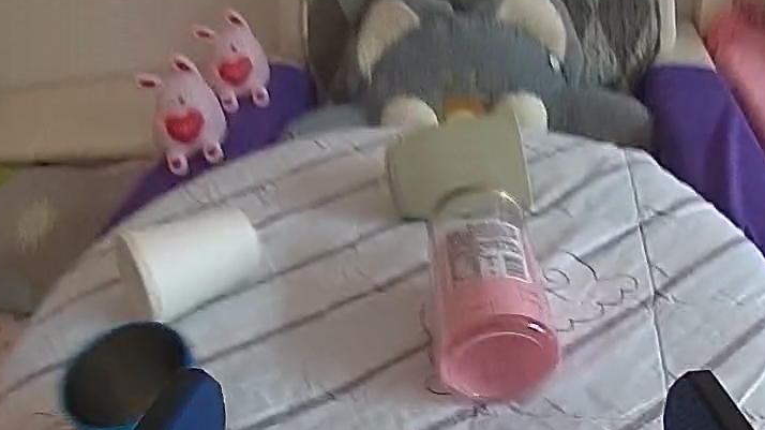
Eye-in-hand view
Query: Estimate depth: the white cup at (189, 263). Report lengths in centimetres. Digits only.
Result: 42.1
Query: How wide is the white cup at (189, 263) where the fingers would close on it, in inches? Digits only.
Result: 2.4
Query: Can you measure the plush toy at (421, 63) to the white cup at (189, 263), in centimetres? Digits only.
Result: 73.3
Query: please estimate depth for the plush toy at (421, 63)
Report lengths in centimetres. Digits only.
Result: 108.6
